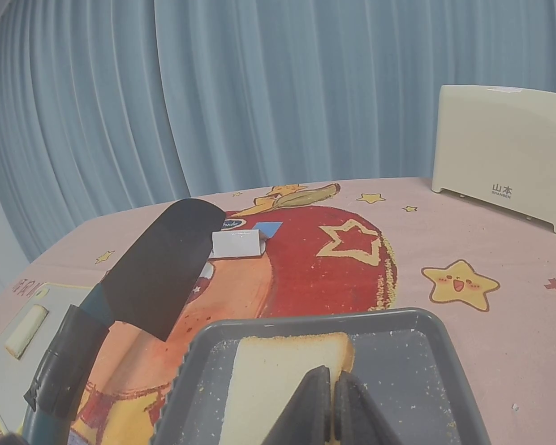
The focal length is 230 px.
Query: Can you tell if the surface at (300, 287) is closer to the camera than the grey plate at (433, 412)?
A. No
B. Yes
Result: A
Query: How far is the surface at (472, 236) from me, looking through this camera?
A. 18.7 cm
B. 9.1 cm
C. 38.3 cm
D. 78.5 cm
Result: A
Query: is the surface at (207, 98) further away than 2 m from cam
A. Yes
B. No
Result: B
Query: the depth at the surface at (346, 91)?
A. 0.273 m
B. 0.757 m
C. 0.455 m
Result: B
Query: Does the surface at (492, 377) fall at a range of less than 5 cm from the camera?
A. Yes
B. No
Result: B
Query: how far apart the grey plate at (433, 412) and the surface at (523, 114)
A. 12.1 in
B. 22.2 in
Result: A
